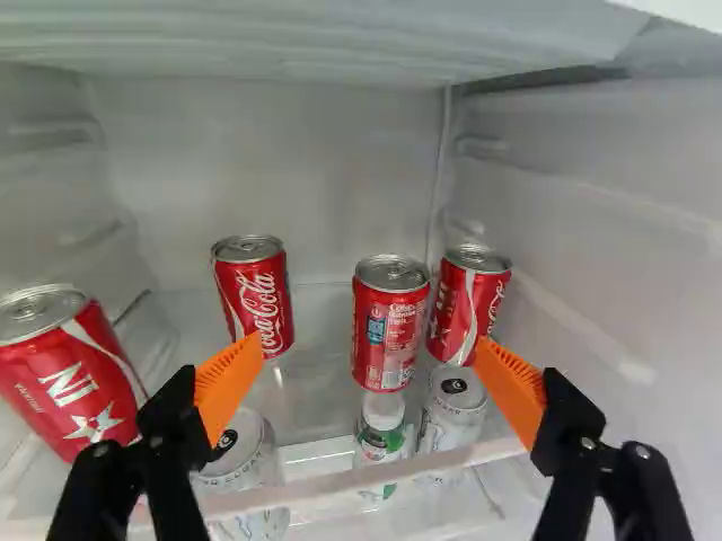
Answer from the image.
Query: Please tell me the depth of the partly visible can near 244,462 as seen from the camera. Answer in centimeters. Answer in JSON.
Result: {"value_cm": 19.0}
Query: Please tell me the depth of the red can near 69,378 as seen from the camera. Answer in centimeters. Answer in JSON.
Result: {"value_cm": 13.8}
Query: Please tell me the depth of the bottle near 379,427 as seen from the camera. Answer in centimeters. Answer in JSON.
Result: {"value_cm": 24.5}
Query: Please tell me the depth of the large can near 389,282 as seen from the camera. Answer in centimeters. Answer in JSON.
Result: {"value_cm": 18.5}
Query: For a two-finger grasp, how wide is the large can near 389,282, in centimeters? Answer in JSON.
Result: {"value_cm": 5.2}
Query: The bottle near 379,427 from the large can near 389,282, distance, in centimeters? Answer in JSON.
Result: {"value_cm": 14.6}
